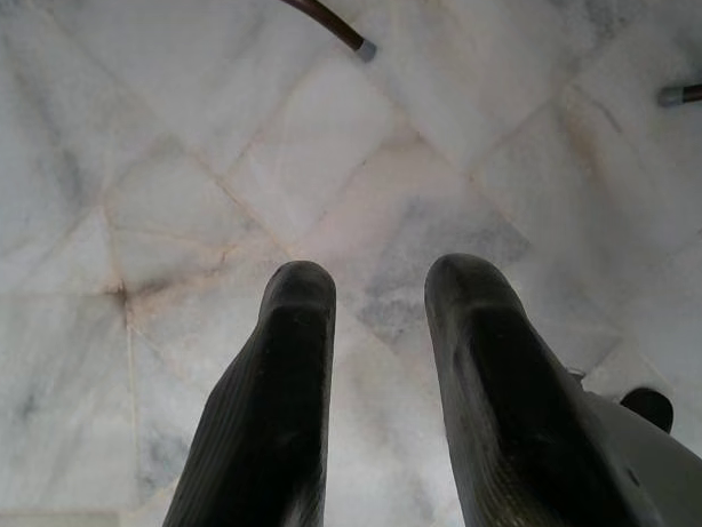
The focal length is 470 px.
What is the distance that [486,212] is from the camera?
0.657 m

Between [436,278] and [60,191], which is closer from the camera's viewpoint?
[436,278]

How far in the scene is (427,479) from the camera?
647 millimetres

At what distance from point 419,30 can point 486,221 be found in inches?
11.79

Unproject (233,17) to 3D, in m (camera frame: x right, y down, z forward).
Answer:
(-0.178, -0.373, 0.687)

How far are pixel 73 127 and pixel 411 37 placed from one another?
0.530 meters

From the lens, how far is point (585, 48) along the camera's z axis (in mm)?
659

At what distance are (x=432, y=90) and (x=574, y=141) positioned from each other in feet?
0.709

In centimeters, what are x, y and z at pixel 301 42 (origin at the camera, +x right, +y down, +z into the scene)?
(-7.4, -33.0, 68.0)

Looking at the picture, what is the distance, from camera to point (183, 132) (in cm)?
68.5

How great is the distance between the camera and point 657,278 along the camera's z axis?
2.100 feet

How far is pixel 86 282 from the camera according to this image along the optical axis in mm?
684

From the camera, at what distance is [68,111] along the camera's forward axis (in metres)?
0.698

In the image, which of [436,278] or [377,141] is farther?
[377,141]

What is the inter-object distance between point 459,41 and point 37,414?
84.0cm

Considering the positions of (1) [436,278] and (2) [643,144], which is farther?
(2) [643,144]

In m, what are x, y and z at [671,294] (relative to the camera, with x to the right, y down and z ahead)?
(0.449, 0.043, 0.638)

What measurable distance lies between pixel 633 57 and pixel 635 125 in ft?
0.324

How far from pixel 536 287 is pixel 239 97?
20.30 inches

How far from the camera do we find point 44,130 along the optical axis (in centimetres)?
69.8

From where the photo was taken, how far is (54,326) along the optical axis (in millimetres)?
686
